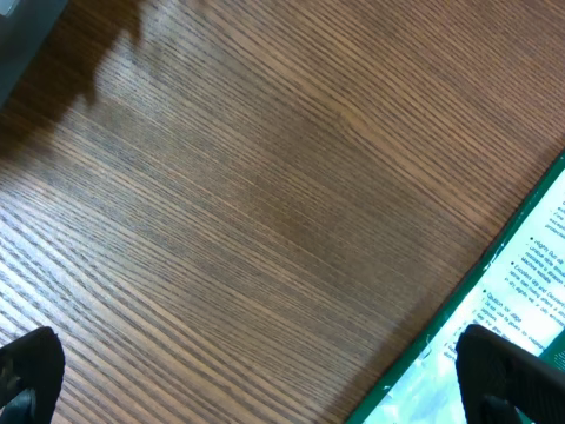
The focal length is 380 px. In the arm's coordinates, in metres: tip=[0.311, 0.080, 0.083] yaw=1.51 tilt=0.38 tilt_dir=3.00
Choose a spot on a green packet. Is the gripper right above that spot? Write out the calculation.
Green packet: at (547, 290)
Spot straight below the gripper: (255, 267)
Gap right in the picture: about 0.141 m
Gap up in the picture: about -0.009 m
Picture right, in the arm's axes = (cos(yaw), sin(yaw)) = (cos(1.51), sin(1.51)) = (0.061, 0.998)
Picture up, in the arm's axes = (-sin(yaw), cos(yaw)) = (-0.998, 0.061)
Move = gap right * picture right + gap up * picture up = 0.141 * (0.061, 0.998) + (-0.009) * (-0.998, 0.061) = (0.018, 0.140) m
Target = tip + move = (0.311, 0.080) + (0.018, 0.140) = (0.329, 0.220) m
Length of the move = sqrt(0.018^2 + 0.140^2) = 0.141 m
Lined up (within 0.02 m)? 0.141 >= 0.02, so no
